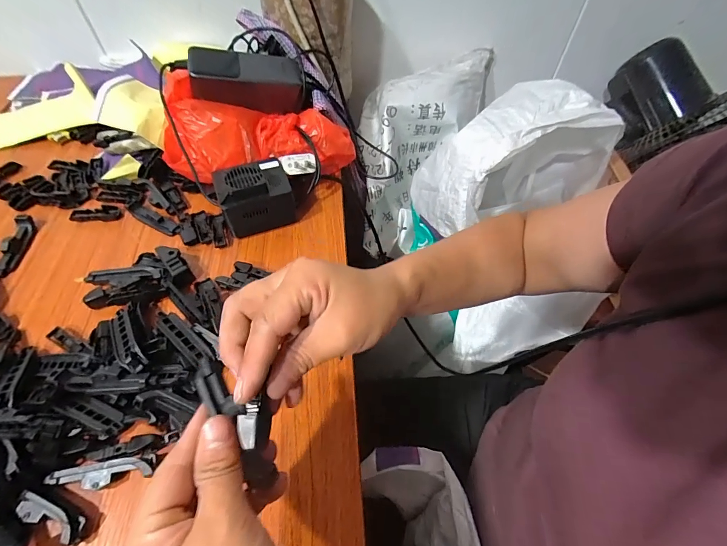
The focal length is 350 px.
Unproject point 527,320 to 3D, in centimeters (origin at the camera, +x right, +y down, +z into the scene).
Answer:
(27.9, 8.0, 59.1)

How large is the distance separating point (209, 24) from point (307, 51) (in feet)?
0.720

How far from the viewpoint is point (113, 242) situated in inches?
15.58

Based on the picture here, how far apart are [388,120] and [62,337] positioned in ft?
1.671

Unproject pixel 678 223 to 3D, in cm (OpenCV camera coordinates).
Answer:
(17.2, -2.7, 19.1)

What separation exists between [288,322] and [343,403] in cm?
14.3

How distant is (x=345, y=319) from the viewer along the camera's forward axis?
0.193m

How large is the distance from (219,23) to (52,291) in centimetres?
47.7

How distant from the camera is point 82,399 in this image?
26.3 cm

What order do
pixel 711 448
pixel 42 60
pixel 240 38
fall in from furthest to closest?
pixel 42 60, pixel 240 38, pixel 711 448

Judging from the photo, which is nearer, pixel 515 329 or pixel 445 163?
pixel 445 163

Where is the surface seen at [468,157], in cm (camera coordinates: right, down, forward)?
(12.7, -14.1, 42.6)

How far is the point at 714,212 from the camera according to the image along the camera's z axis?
17.5cm

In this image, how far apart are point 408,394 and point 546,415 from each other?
24.9 centimetres

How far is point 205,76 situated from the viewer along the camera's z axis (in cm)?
40.0

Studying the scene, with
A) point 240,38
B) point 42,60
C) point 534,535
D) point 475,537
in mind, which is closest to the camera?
point 534,535

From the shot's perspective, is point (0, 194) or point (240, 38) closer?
point (0, 194)

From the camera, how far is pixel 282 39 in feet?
1.545

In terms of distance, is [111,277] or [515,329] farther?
[515,329]

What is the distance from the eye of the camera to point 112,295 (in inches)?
13.17

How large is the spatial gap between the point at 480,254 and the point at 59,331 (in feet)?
1.278

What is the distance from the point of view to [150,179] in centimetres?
44.1

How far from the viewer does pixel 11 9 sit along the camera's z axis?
530 millimetres
